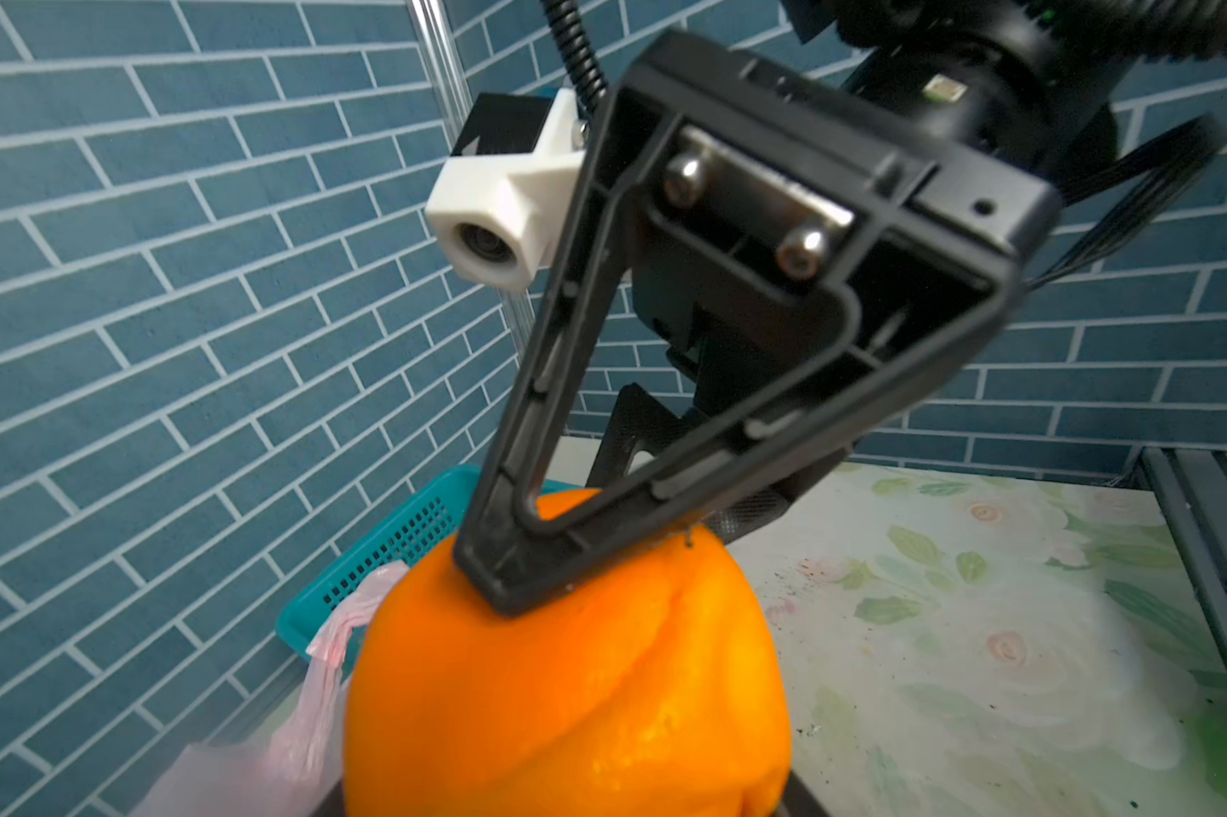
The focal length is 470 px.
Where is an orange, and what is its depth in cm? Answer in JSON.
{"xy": [634, 688], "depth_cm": 6.3}
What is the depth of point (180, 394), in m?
0.455
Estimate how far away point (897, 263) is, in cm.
6.6
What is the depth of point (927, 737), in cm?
33.2
